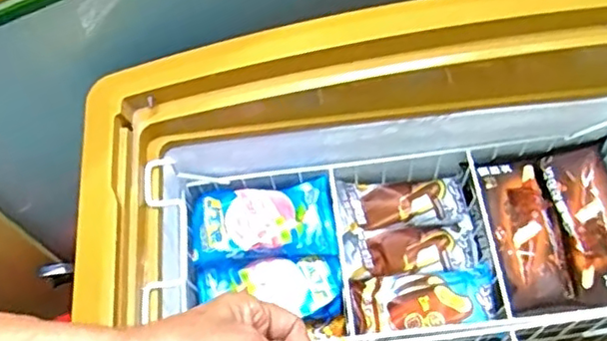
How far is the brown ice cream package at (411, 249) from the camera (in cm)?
77.0
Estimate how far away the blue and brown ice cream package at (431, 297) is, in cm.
71.5
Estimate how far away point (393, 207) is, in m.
0.774
